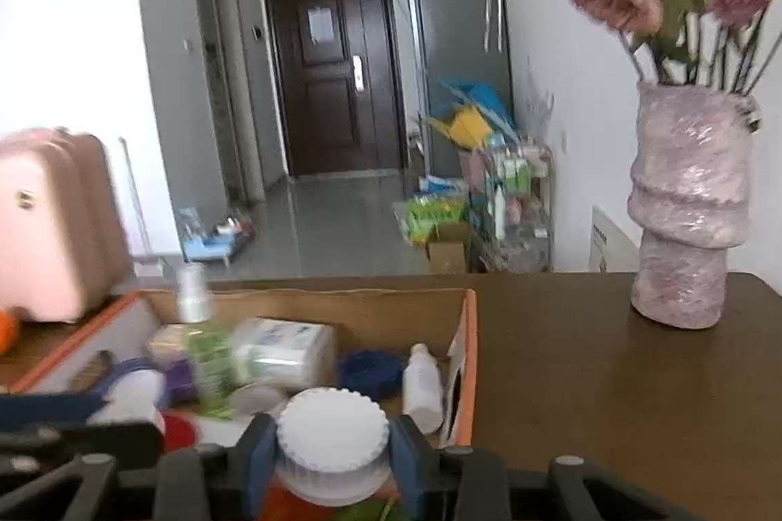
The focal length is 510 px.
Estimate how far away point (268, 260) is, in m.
2.98
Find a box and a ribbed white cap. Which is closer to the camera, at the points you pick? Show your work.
Box: at (451, 241), depth ≈ 223.4 cm
Ribbed white cap: at (332, 435), depth ≈ 14.0 cm
Comparison: 14.0 < 223.4
Closer: ribbed white cap
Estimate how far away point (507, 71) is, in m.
2.61
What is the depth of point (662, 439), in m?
0.31
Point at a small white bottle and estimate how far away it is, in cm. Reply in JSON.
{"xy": [420, 376], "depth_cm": 38.2}
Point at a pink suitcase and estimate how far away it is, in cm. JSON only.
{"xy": [21, 228], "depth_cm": 54.3}
